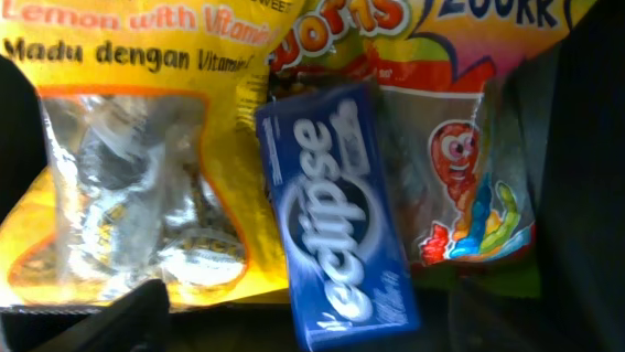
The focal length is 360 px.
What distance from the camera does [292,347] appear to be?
126 millimetres

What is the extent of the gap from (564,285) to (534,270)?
0.057ft

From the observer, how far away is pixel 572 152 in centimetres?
12.7

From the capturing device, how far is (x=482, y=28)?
0.091m

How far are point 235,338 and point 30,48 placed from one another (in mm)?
109

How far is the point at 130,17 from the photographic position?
0.080 metres

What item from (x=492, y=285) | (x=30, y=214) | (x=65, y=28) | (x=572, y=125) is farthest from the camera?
(x=492, y=285)

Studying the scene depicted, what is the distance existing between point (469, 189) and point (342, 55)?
0.188ft

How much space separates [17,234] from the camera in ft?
0.328

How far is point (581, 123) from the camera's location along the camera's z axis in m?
0.122

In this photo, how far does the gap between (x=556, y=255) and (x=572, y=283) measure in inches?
0.49

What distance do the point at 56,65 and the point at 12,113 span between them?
51 mm

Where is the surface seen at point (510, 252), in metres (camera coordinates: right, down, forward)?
(0.073, 0.028, 0.133)

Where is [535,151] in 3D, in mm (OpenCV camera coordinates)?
(90, -10, 145)

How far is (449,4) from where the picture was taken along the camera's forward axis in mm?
91

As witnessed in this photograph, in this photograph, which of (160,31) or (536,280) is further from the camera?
(536,280)

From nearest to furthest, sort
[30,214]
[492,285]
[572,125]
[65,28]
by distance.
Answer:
[65,28], [30,214], [572,125], [492,285]

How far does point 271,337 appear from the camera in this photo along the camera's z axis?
0.425ft

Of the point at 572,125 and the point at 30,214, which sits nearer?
the point at 30,214

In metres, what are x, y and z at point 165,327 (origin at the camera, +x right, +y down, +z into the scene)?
(-0.040, 0.041, 0.096)

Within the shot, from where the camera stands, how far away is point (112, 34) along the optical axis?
0.080 meters

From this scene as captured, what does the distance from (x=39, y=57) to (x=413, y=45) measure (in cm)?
9.0
